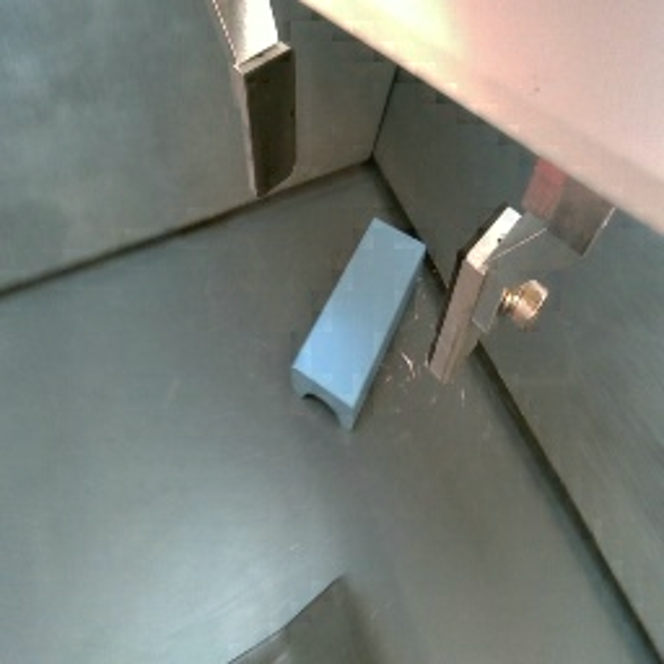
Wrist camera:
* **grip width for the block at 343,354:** 1.5 in
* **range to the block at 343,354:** 8.8 in
